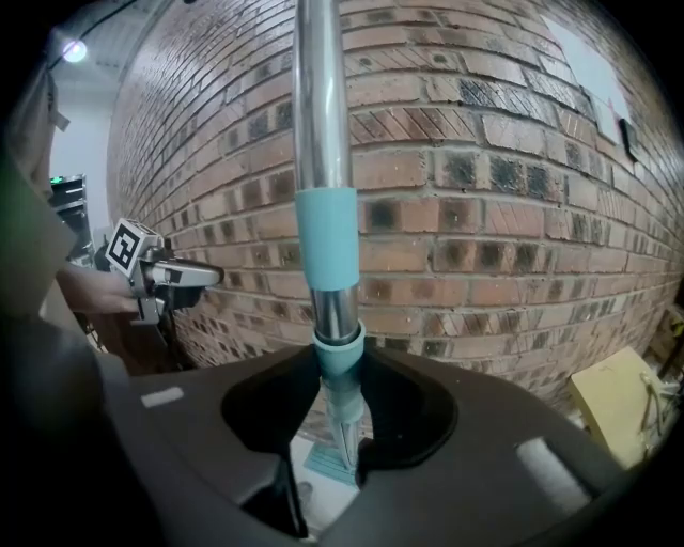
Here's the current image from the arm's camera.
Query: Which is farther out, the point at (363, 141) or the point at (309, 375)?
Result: point at (363, 141)
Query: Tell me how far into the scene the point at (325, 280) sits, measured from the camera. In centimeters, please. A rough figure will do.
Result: 6
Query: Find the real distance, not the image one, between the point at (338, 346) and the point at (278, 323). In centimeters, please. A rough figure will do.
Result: 33
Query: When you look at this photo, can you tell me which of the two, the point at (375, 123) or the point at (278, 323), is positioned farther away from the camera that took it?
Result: point at (278, 323)
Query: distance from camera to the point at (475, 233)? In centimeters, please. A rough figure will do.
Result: 19
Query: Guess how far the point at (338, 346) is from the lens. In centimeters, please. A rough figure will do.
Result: 8
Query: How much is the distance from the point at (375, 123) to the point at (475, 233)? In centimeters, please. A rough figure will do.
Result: 20
